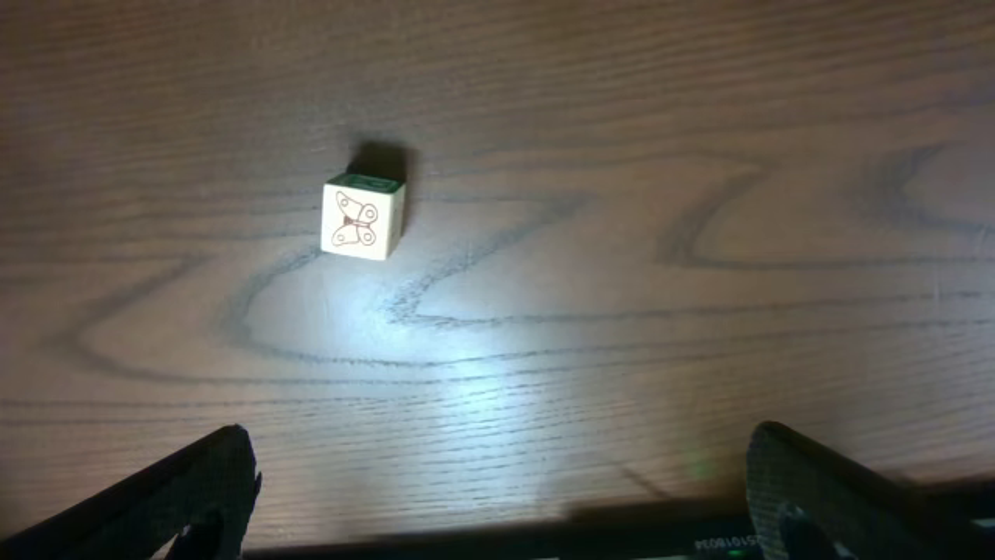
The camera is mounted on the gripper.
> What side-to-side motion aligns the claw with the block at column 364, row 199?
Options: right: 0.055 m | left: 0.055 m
left: 0.055 m
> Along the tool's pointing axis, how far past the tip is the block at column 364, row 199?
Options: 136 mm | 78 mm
136 mm
